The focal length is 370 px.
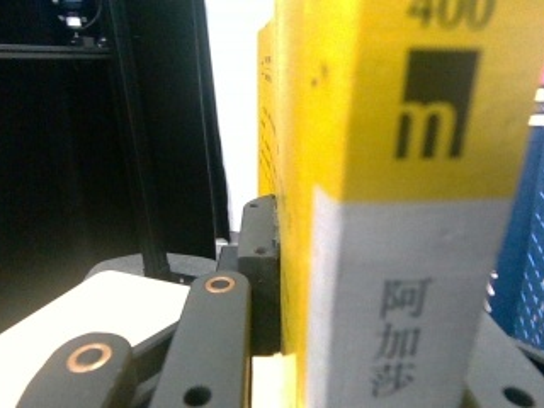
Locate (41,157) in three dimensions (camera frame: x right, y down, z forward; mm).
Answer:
(-830, -169, 1326)

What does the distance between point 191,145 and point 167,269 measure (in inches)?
25.57

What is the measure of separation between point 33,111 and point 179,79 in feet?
1.709

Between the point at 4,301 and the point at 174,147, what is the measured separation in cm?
81.5

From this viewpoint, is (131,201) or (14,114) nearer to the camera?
(14,114)

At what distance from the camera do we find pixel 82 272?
1554mm

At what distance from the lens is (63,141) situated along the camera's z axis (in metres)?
1.405

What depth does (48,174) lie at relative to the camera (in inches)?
53.60

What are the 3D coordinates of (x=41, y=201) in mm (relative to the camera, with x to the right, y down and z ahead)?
(-844, -9, 1348)

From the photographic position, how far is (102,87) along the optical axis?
149.8 cm

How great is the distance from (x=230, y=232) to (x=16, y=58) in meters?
1.378

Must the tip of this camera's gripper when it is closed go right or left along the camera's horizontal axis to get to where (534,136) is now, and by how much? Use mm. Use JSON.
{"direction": "right", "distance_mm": 205}

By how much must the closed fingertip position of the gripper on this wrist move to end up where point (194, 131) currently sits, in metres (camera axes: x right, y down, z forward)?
(-0.319, -0.296, 1.369)

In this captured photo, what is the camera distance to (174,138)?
1.527 metres

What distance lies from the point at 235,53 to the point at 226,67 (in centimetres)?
8.3

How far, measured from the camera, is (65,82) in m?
1.372

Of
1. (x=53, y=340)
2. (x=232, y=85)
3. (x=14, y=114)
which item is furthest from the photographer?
(x=232, y=85)

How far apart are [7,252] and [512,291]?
1.442 meters

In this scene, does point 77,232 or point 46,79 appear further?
point 77,232

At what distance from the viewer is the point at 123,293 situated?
0.617 meters

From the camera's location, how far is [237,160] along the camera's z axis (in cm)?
207.4

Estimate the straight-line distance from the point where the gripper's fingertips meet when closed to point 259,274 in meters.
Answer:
0.034

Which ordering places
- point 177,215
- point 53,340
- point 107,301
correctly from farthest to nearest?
1. point 177,215
2. point 107,301
3. point 53,340

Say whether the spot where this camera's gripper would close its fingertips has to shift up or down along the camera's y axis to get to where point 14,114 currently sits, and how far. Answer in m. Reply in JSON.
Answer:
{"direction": "up", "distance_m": 0.302}

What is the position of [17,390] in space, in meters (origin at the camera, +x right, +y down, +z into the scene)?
(-0.299, 0.219, 0.433)

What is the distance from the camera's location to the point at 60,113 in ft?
4.509

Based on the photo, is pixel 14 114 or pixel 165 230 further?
pixel 165 230
